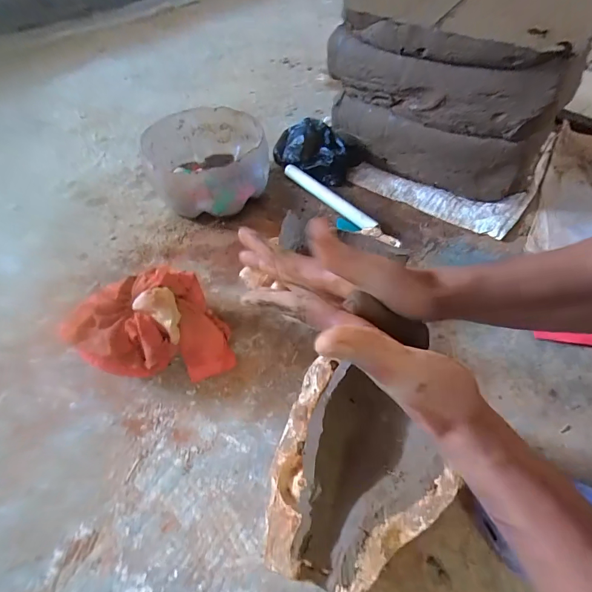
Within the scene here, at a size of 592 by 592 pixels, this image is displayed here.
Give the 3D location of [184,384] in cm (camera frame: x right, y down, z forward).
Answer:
(-16.1, 12.8, 51.7)

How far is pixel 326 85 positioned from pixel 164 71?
533 millimetres

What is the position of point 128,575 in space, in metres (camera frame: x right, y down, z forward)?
(-0.183, 0.306, 0.391)

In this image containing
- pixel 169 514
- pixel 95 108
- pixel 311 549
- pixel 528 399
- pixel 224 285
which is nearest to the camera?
pixel 311 549

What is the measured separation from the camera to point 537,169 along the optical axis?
2.529 feet

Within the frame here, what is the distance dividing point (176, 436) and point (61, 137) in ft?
2.80

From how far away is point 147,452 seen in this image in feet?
1.54

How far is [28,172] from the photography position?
0.80 m

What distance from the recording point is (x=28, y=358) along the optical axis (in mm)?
562

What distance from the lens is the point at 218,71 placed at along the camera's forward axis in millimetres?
1176

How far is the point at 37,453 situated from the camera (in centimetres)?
47.0

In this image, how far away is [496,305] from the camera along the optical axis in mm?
283

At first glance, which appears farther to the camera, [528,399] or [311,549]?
[528,399]

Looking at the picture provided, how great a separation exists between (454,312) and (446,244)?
417 mm

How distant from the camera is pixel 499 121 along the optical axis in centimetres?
59.1

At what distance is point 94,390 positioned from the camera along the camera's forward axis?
0.52 m

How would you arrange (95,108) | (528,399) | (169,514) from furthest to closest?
(95,108) > (528,399) > (169,514)

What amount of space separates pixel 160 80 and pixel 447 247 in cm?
105.5

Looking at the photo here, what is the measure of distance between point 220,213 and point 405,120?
0.40 metres

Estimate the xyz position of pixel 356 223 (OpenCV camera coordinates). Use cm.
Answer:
(11.6, -13.9, 68.7)

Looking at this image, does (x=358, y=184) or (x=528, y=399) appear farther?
(x=358, y=184)

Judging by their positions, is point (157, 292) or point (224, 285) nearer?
point (157, 292)

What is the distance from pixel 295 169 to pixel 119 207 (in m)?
0.38
